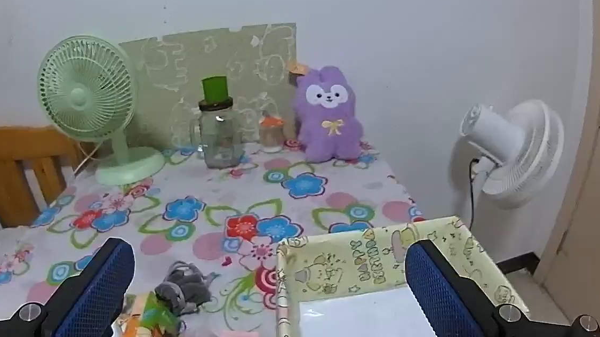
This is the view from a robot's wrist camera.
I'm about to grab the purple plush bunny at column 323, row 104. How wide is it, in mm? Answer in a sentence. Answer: The breadth of the purple plush bunny at column 323, row 104 is about 120 mm.
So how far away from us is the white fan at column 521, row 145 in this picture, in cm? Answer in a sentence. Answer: The white fan at column 521, row 145 has a depth from the camera of 61.7 cm.
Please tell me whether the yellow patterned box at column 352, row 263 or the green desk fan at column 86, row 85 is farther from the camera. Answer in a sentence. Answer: Of the yellow patterned box at column 352, row 263 and the green desk fan at column 86, row 85, the camera is farther from the green desk fan.
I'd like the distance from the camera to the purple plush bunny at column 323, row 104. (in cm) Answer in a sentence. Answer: From the viewpoint of this photo, the purple plush bunny at column 323, row 104 is 68.5 cm away.
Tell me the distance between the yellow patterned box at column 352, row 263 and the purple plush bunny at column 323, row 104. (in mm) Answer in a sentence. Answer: A string stretched from the yellow patterned box at column 352, row 263 to the purple plush bunny at column 323, row 104 would measure 428 mm.
